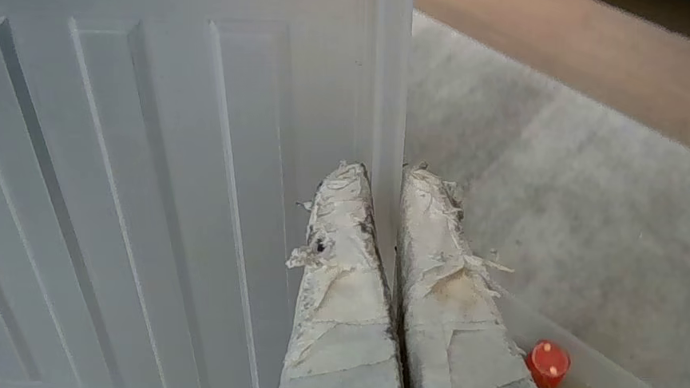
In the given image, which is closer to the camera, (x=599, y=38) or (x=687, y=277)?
(x=687, y=277)

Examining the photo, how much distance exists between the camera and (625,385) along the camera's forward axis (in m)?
0.70

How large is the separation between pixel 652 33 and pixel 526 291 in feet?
2.42

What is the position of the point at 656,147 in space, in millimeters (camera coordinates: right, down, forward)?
(569, -85, 949)

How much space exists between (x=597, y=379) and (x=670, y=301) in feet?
0.60

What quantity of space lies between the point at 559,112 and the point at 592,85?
0.383ft

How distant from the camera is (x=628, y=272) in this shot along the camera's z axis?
79.8 centimetres

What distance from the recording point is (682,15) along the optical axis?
1186mm

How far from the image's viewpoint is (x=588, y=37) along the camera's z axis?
44.54 inches

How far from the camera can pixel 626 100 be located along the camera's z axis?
1019 mm

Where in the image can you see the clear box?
(612, 378)

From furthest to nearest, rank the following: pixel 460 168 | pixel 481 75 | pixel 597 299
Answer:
pixel 481 75
pixel 460 168
pixel 597 299

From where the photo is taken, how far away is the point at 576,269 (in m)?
0.80

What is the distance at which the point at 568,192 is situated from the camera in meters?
0.89

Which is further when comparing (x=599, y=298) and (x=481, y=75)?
(x=481, y=75)

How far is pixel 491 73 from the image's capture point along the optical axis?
1.07 metres

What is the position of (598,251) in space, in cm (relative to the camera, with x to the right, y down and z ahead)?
(40.3, 9.3, 81.9)

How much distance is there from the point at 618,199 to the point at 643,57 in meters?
0.40
